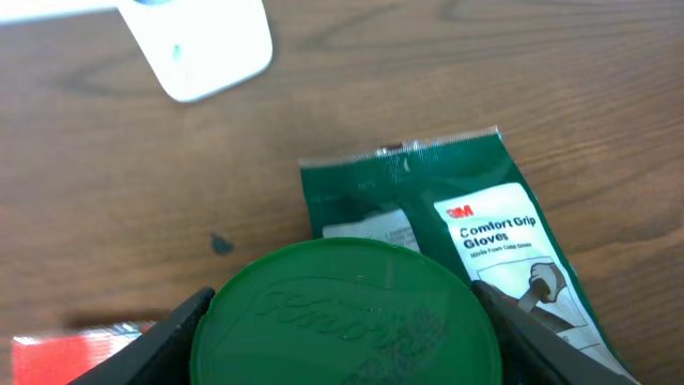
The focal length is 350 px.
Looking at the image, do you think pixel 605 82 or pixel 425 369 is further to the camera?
pixel 605 82

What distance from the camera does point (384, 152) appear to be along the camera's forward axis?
0.735 feet

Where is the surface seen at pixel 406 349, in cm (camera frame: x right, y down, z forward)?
(1.3, 3.0, 6.6)

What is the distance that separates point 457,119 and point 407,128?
1.59 inches

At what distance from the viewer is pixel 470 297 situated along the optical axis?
74mm

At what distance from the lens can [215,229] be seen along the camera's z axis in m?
0.21

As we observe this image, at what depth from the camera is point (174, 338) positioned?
6.7cm

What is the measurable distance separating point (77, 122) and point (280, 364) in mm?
276

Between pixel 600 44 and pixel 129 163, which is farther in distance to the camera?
pixel 600 44

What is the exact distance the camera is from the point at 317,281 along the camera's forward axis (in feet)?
0.25

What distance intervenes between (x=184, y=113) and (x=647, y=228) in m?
0.32

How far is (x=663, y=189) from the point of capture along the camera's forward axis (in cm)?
22.9

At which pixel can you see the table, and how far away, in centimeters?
(129, 193), 22.3 centimeters

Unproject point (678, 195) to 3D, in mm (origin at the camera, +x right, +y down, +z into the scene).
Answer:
(224, 3, 227)

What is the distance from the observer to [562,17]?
0.33 metres

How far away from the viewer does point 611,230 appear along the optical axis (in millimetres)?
213

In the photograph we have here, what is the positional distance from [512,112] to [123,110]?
0.30 meters

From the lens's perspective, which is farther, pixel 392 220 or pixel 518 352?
pixel 392 220

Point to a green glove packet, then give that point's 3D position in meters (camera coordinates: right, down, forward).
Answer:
(482,235), at (0.080, 0.025, 0.193)

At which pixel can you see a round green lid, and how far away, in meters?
(344, 310), 0.071 meters
